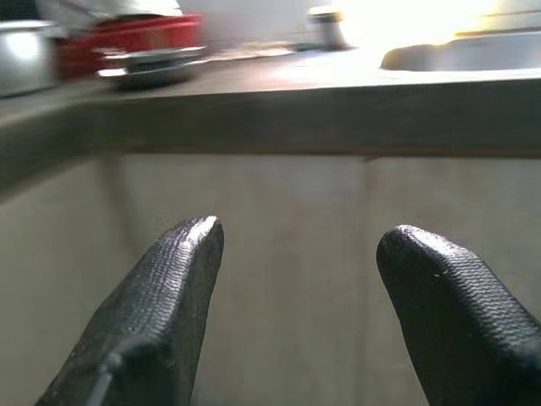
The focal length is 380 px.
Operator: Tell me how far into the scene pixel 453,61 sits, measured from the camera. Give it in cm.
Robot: 81.9
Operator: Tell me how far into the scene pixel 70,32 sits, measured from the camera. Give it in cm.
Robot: 88.6
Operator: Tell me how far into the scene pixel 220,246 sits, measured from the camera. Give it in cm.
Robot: 10.3
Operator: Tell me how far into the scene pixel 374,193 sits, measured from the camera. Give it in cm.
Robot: 48.7
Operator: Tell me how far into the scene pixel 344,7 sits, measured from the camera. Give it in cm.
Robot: 89.0
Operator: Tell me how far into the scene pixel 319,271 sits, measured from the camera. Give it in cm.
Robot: 58.3
